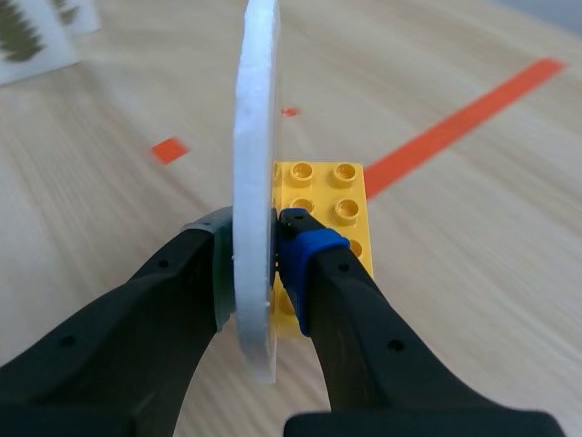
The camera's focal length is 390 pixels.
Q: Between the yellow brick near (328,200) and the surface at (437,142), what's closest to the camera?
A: The yellow brick near (328,200).
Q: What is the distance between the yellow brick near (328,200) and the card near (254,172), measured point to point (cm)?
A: 7.4 centimeters.
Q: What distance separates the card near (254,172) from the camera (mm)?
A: 74 millimeters.
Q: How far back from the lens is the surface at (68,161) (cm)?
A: 25.3 centimeters.
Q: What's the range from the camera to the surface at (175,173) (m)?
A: 0.247 meters.
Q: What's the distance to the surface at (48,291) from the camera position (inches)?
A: 7.8 inches.
